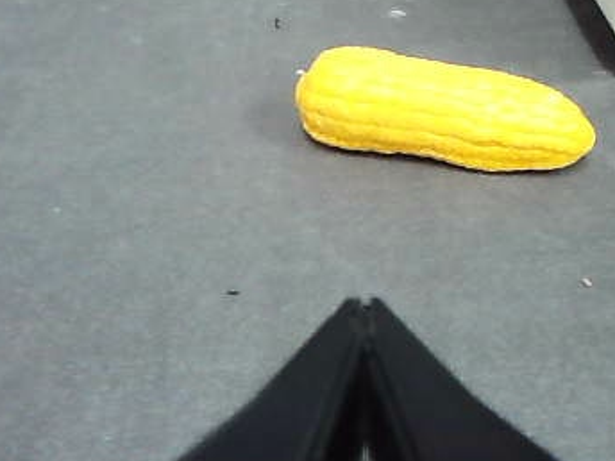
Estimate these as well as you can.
How far is the corn cob seen at x=444, y=109 from point x=610, y=331? In centimetres, please. A rough figure will do.

12 cm

What distance is point x=43, y=188 from the camera at? In centimetres, please. A rough figure will do.

37 cm

Check the photo: how much farther is point x=564, y=63 than point x=84, y=326? In centimetres, please. A rough figure will do.

14 cm

How far off is point x=347, y=286 from point x=84, y=326? In centimetres, please. A rough figure will do.

10 cm

Which has the larger depth value, point x=347, y=286 or point x=56, y=106?

Point x=56, y=106

What's the depth of point x=610, y=331 in this frame? In centimetres, please. A rough figure will do.

28 cm

